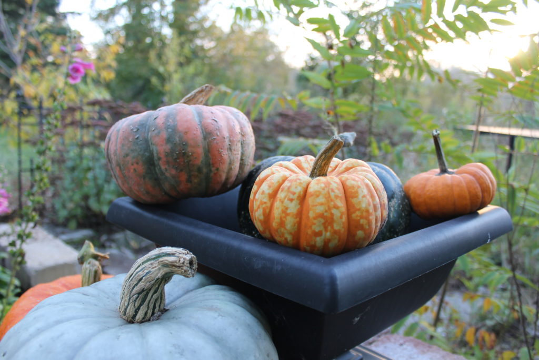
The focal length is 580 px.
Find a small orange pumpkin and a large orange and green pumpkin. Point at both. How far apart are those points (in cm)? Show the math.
Small orange pumpkin: pixel (319, 203), depth ≈ 51.6 cm
Large orange and green pumpkin: pixel (180, 151), depth ≈ 61.1 cm
Offset across the image ≈ 14.6 cm
Depth offset = 61.1 - 51.6 = 9.5 cm
Total distance = √(offset across the image² + depth offset²) = √(14.6² + 9.5²) = 17.4 cm
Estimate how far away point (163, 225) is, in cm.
60.0
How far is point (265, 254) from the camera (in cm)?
50.0
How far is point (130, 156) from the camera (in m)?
0.626
